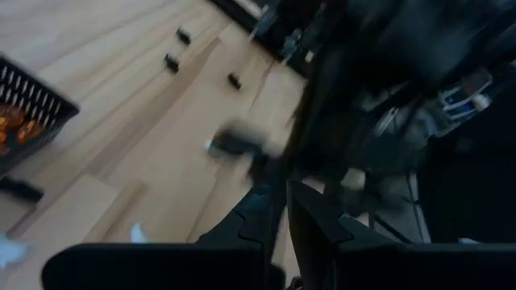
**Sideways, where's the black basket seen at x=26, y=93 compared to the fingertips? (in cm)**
Left by 24.5cm

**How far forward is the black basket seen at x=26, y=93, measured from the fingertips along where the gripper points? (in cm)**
16.4cm

